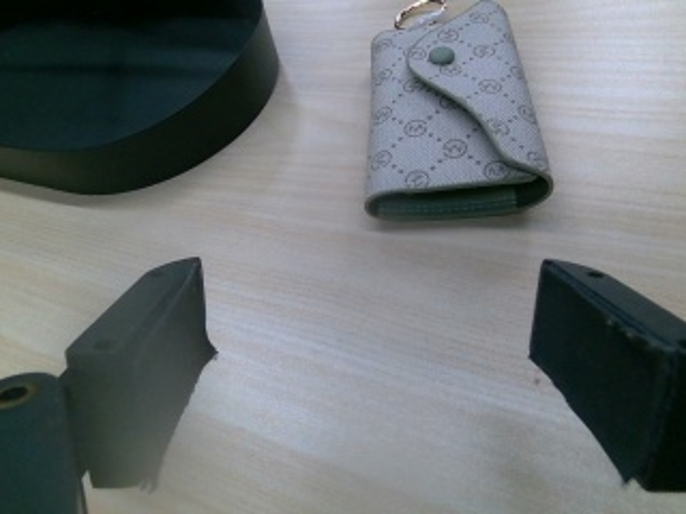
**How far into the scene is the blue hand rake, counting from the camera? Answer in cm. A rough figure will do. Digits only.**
Not visible

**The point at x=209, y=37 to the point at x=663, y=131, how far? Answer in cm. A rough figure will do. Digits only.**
24

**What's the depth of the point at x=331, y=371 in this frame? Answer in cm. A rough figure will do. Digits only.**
15

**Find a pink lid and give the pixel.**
Not visible

